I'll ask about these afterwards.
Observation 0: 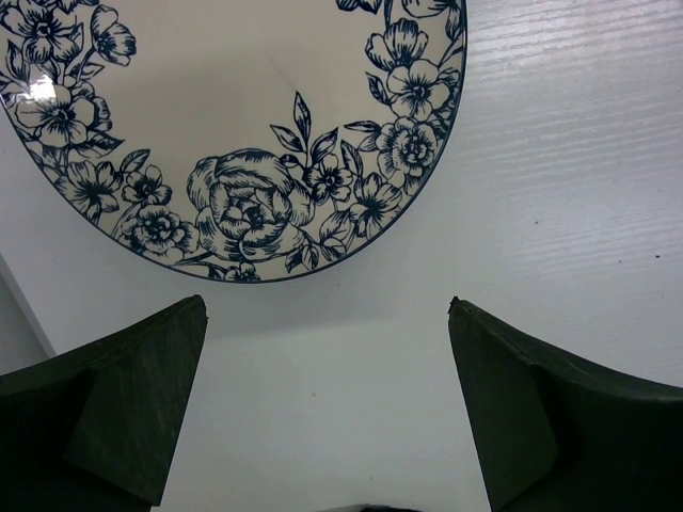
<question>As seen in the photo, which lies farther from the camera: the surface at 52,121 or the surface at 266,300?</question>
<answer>The surface at 266,300.</answer>
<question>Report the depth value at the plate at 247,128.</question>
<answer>8.4 inches.</answer>
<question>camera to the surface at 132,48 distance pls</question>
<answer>7.9 inches.</answer>
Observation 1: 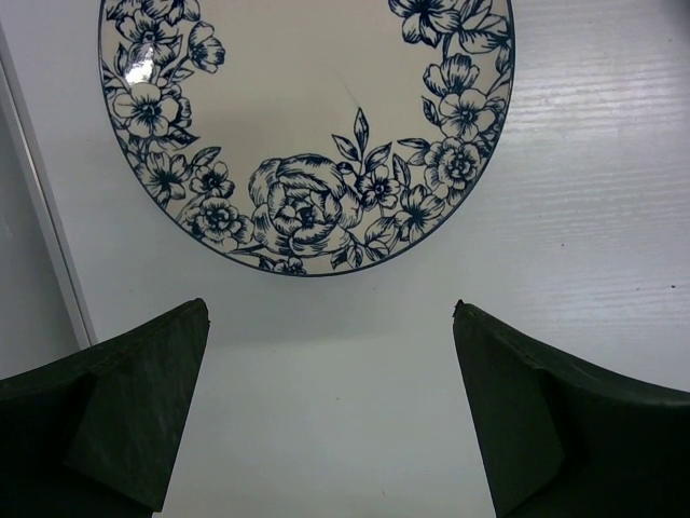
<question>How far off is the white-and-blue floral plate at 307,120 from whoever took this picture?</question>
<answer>9.5 inches.</answer>
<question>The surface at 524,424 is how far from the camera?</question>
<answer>3.6 inches.</answer>
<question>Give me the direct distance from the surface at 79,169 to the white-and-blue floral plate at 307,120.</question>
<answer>6.1 inches.</answer>
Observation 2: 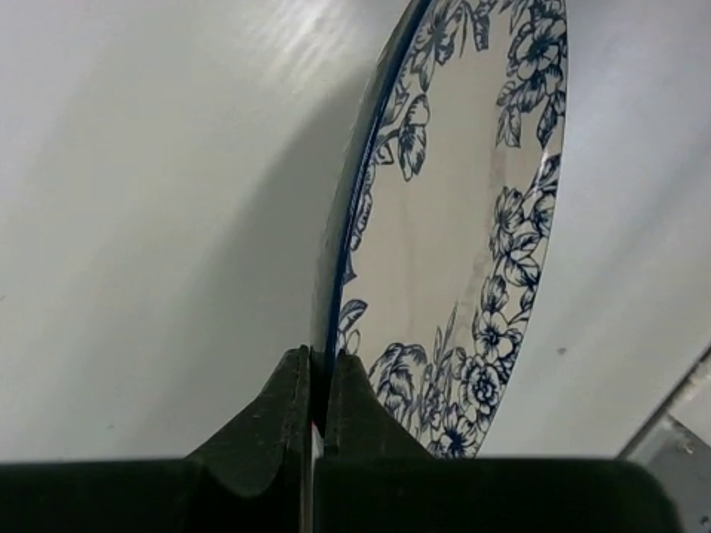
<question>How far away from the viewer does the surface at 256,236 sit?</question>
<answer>11.8 inches.</answer>
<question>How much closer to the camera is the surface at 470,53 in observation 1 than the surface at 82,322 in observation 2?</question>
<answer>2.8 inches.</answer>
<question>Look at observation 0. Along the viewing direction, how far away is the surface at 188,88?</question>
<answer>8.2 inches.</answer>
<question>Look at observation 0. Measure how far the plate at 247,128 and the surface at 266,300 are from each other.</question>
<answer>4.1 inches.</answer>
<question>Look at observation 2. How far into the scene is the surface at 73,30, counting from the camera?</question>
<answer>10.4 inches.</answer>
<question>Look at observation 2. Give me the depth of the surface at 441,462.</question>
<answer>1.4 inches.</answer>
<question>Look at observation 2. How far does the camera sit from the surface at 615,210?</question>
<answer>13.1 inches.</answer>
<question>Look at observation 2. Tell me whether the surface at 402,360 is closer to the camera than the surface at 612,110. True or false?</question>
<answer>True.</answer>
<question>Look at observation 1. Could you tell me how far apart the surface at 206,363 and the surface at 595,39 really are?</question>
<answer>12.3 inches.</answer>
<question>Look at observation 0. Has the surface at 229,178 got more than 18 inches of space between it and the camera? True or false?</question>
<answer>False.</answer>
